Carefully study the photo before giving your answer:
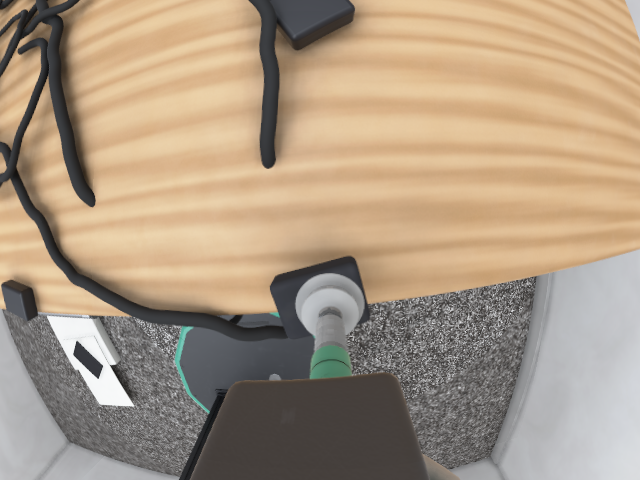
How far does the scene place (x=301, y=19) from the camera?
7.04 inches

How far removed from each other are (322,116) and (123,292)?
0.260 meters

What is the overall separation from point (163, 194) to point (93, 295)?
15.6 cm

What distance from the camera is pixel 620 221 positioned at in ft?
0.752

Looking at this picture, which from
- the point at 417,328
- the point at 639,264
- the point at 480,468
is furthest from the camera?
the point at 480,468

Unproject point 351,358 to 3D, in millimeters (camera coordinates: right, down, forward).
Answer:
(122, 460, 1067)

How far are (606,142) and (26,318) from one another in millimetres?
768

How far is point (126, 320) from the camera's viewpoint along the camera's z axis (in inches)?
41.72

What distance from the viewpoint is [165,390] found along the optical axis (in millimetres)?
1132

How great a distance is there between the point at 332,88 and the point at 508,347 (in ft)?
4.379

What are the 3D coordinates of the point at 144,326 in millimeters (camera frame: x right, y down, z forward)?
(-754, 372, 1062)

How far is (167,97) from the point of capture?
8.48 inches

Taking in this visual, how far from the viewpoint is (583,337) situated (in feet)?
2.308

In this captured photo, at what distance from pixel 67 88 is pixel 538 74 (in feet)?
1.653

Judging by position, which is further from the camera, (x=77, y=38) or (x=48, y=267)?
(x=48, y=267)

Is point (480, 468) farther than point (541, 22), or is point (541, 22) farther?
point (480, 468)

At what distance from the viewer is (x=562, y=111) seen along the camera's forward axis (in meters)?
0.209

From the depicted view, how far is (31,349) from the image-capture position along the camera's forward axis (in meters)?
1.150

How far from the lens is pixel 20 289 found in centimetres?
24.0

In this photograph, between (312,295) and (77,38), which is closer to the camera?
(312,295)

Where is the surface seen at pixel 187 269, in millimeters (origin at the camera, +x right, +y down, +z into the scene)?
(-121, 27, 247)

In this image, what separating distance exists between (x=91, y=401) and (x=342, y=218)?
1.973 m

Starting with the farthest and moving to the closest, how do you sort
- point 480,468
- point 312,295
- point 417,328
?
1. point 480,468
2. point 417,328
3. point 312,295
